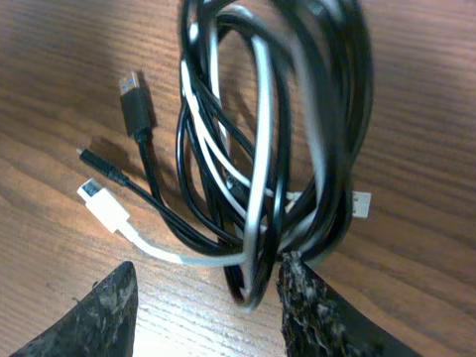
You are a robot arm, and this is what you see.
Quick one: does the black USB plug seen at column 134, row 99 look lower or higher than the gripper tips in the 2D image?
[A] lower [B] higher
B
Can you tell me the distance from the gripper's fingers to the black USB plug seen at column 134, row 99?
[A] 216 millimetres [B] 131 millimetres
B
